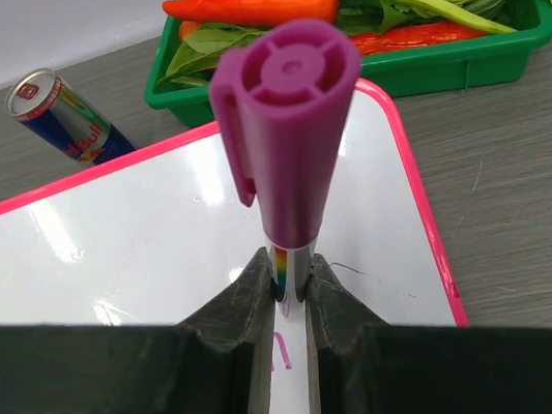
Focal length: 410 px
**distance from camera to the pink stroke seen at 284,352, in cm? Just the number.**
19.2

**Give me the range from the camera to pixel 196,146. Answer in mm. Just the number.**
191

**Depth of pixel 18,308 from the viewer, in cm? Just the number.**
20.5

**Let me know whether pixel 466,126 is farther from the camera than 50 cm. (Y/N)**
N.

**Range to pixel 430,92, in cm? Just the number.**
37.3

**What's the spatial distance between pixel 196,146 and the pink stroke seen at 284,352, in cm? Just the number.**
10.6

